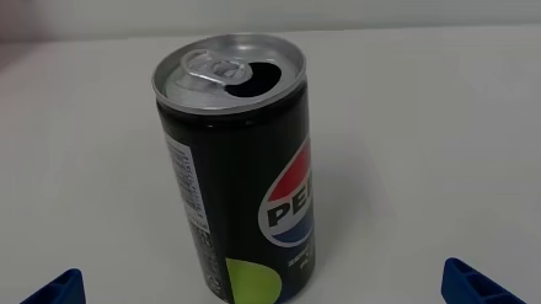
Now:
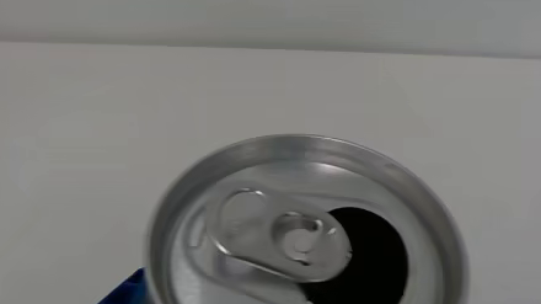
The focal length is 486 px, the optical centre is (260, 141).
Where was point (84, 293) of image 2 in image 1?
[140, 188]
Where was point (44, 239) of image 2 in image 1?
[114, 161]
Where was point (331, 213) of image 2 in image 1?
[247, 63]
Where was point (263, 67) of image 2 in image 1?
hidden
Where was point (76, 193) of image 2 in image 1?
[134, 134]
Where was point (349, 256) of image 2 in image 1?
[251, 76]
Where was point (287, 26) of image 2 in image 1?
[291, 12]
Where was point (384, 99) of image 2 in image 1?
[366, 57]
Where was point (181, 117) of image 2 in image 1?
hidden
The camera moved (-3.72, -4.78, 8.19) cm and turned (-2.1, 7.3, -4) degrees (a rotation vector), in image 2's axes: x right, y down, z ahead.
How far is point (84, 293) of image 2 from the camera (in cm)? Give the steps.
Match in image 1: (140, 188)
Lens distortion: small
With the camera's turn undone = (140, 188) rotated by (2.1, -7.3, 4) degrees = (70, 161)
Disparity in y = 161 - 293 = -132 px
Pixels from centre = 161 - 141 = 20 px
Depth = (focal length * move down - pixels from centre * move ahead) / disparity = (486 * (-4.78) - 20 * 8.19) / (-132) = (-2323.08 - 163.8) / (-132) = -2486.88 / (-132) = 18.8 cm
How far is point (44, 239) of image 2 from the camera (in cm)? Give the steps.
Match in image 1: (114, 161)
Lens distortion: small
With the camera's turn undone = (114, 161) rotated by (2.1, -7.3, 4) degrees = (43, 131)
Disparity in y = 131 - 239 = -108 px
Pixels from centre = 131 - 141 = -10 px
Depth = (focal length * move down - pixels from centre * move ahead) / disparity = (486 * (-4.78) - (-10) * 8.19) / (-108) = (-2323.08 - (-81.9)) / (-108) = -2241.18 / (-108) = 20.8 cm
